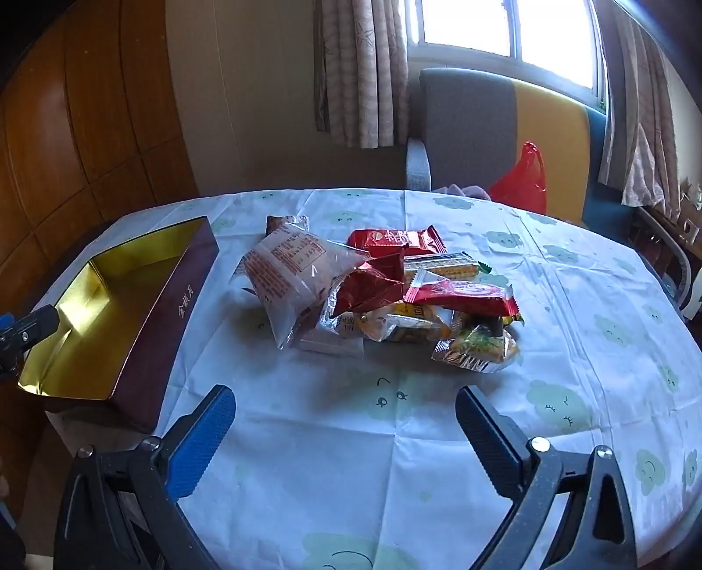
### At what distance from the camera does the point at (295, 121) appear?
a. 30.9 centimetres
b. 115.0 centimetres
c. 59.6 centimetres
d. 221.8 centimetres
b

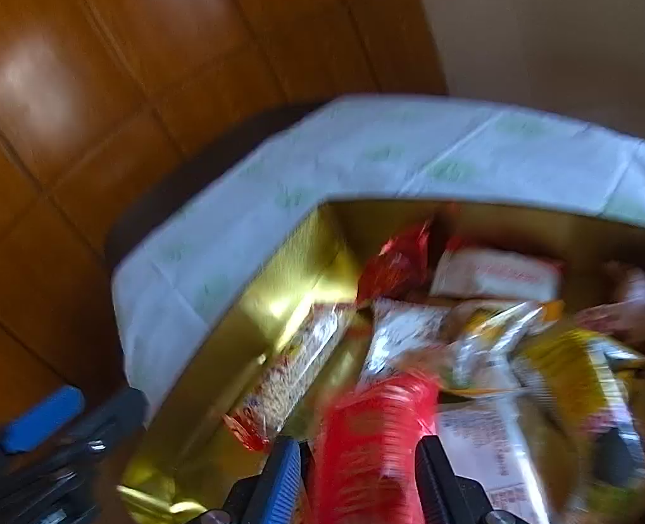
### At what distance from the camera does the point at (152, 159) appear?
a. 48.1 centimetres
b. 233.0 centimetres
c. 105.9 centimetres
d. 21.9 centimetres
c

